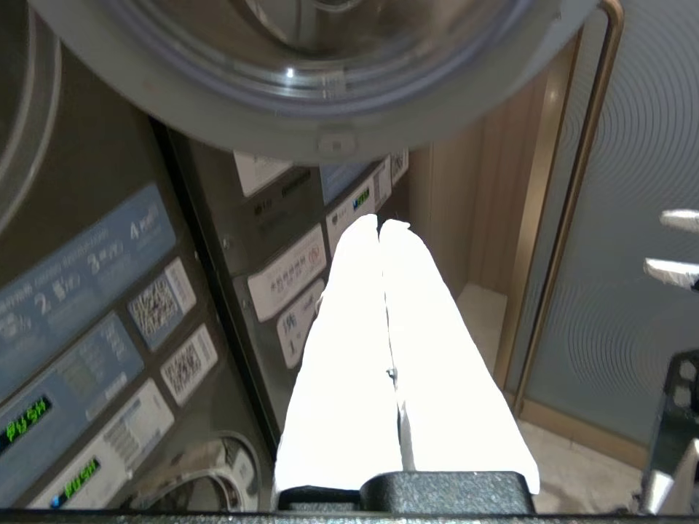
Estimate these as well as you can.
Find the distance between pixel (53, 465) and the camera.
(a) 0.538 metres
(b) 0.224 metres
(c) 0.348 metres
a
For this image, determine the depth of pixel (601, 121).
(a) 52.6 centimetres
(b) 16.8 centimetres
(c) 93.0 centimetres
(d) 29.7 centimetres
c
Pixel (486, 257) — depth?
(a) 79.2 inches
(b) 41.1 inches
a
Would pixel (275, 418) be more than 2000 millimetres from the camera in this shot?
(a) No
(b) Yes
a
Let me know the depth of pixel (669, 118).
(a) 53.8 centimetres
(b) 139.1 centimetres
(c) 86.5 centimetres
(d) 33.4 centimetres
c
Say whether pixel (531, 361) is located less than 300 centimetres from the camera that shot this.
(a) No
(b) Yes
b
